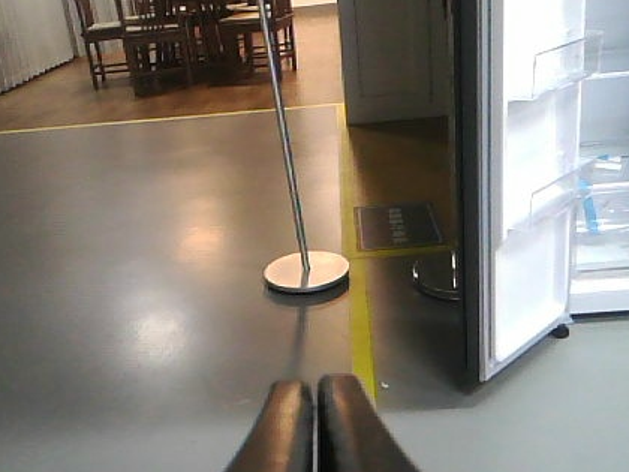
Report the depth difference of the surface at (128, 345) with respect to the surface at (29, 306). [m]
-0.32 meters
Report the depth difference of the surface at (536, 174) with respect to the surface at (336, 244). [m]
-0.99 meters
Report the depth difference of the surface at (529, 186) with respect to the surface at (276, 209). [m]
-1.42 meters
